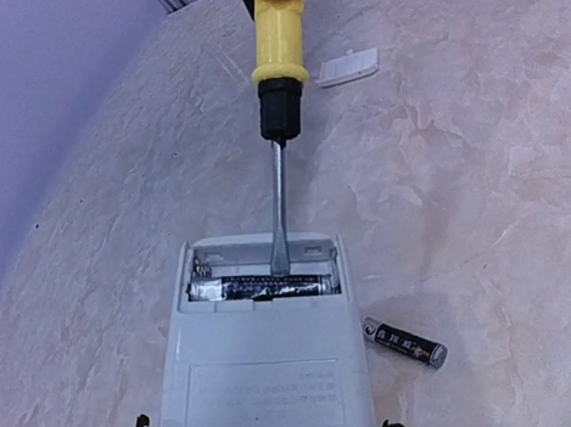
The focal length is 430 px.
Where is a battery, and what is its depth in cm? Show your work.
Pixel: (267, 287)
Edges: (188, 289), (331, 286)
Span in the image = √((331 - 188)² + (289 - 286)²) = 143 px
Real span ≈ 4.3 cm
Depth = focal length × real span / span in the image = 430 × 4.3 / 143 = 12.9 cm
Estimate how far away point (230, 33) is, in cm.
48.2
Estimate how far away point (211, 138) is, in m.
0.371
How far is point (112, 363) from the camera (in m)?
0.291
